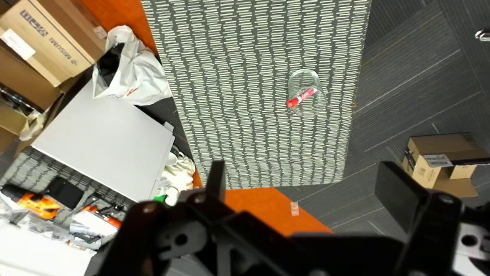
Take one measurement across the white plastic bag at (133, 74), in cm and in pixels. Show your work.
Physical size: about 26.4 cm
Edge pixels: (129, 101), (139, 40)
Size in the image = sqrt((139 - 129)^2 + (101 - 40)^2) = 62 px
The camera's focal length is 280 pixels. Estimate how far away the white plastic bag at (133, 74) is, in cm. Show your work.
Distance = focal length * physical size / size in the image = 280 * 26.4 / 62 = 119.2 cm
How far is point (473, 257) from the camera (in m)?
0.114
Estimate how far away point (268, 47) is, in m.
0.640
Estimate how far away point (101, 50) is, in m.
1.118
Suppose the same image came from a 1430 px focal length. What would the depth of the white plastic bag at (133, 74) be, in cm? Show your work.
Distance = focal length * physical size / size in the image = 1430 * 26.4 / 62 = 608.9 cm
